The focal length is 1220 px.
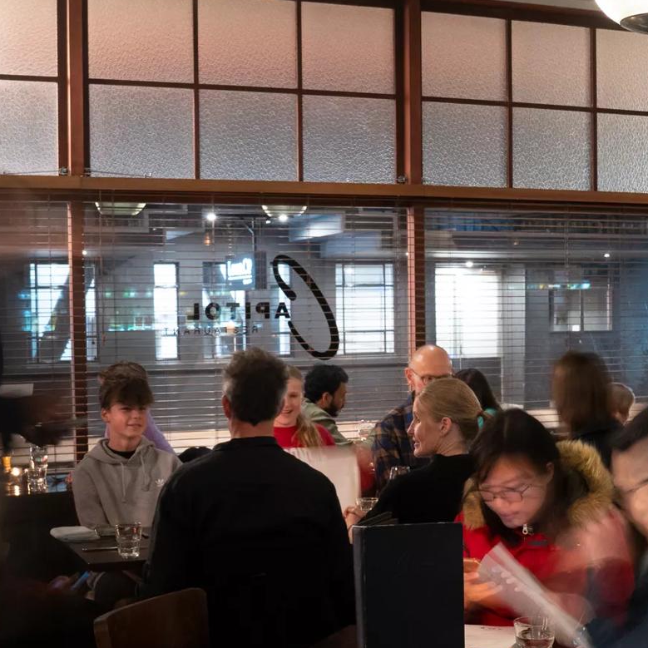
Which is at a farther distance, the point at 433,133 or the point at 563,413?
the point at 433,133

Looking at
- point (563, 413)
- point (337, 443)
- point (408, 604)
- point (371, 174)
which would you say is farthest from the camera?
point (371, 174)

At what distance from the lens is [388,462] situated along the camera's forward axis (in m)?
5.24

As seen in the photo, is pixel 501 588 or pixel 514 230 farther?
pixel 514 230

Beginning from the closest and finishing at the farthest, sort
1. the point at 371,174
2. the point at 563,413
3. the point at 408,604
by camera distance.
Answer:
the point at 408,604 → the point at 563,413 → the point at 371,174

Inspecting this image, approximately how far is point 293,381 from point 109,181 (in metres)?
1.45

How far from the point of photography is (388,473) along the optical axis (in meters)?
5.23

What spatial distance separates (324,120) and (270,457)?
3605 millimetres

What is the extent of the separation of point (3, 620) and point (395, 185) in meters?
3.38

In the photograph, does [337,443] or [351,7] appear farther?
[351,7]

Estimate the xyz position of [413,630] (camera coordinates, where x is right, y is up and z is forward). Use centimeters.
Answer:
(18, -60, 237)

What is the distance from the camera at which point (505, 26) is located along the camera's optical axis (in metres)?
6.73

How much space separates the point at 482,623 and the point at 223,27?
159 inches

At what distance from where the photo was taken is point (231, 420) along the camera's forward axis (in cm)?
322

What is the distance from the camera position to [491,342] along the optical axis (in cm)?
661

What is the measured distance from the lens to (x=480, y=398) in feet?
17.9

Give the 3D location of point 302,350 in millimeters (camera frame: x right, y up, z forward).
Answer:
(-110, -138, 6289)

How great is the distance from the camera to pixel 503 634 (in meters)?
2.75

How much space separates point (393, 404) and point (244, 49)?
1.96 m

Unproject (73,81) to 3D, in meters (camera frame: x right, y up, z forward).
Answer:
(-1.18, 1.14, 5.94)

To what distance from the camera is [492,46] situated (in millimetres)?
6705

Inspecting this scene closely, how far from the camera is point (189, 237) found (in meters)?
6.10

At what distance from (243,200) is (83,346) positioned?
42.0 inches
